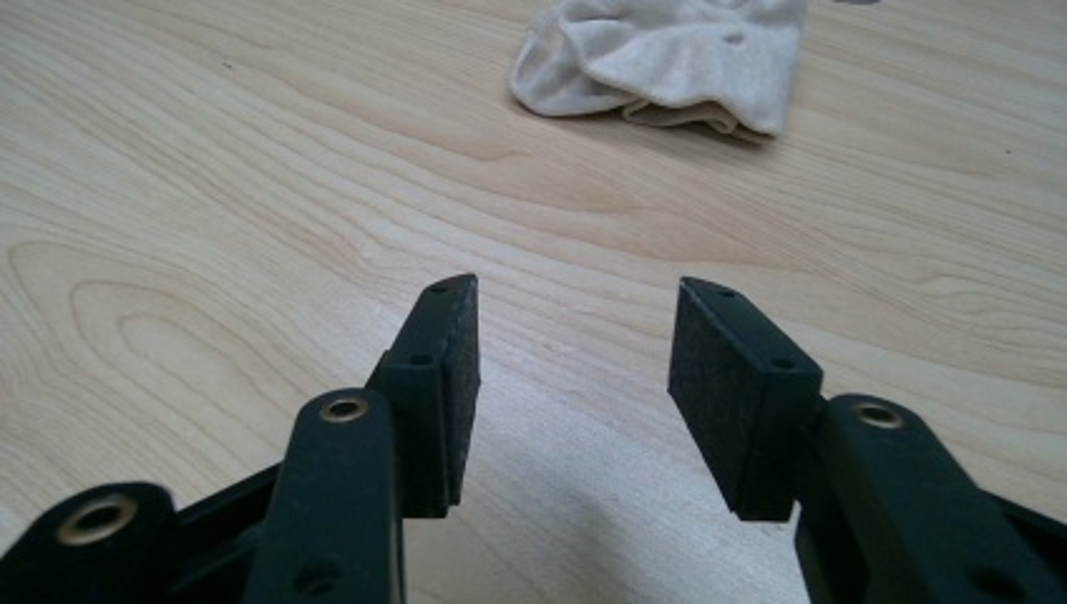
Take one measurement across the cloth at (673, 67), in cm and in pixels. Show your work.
Physical span: about 11.6 cm
Opposite edges: (514, 67), (796, 67)
Span in the image = 796 - 514 = 282 px
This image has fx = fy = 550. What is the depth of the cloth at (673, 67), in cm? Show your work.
Depth = focal length * physical span / span in the image = 550 * 11.6 / 282 = 22.6 cm
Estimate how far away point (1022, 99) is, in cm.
25.6
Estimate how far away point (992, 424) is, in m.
0.149
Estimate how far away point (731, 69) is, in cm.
20.6
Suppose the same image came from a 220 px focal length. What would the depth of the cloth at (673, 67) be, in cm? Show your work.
Depth = focal length * physical span / span in the image = 220 * 11.6 / 282 = 9.0 cm
